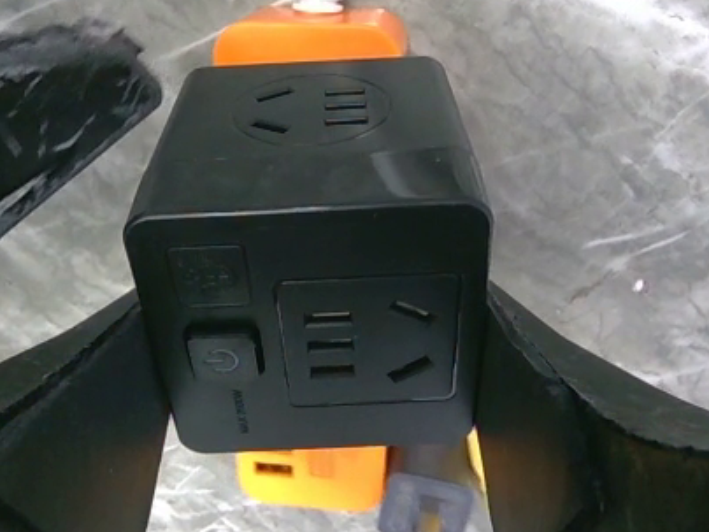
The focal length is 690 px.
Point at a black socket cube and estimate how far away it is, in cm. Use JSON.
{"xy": [307, 227], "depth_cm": 10.9}
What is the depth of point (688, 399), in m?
0.232
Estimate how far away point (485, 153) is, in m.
0.210
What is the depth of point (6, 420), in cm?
7.5
